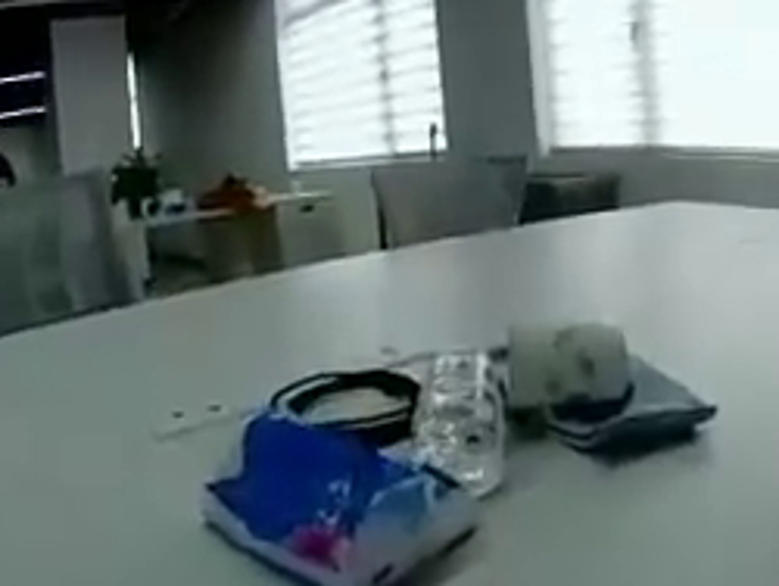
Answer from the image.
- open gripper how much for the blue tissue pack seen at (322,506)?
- 7.6 centimeters
